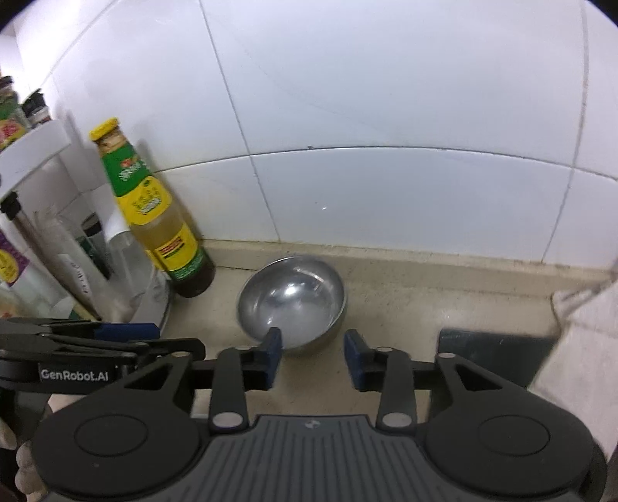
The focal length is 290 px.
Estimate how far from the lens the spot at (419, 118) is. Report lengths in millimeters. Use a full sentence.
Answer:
The estimated depth of the spot at (419, 118) from the camera is 202 millimeters.
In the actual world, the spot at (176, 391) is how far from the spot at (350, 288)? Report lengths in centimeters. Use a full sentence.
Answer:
The straight-line distance between the spot at (176, 391) and the spot at (350, 288) is 29.3 centimeters.
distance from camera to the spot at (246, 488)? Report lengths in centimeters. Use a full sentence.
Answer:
From where the picture was taken, the spot at (246, 488) is about 3.7 centimeters away.
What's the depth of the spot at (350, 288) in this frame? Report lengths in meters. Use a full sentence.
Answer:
The depth of the spot at (350, 288) is 0.346 meters.
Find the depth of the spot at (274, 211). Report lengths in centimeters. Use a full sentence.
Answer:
Along the camera's viewing axis, the spot at (274, 211) is 33.0 centimeters out.
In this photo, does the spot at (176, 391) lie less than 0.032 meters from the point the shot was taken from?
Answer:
no
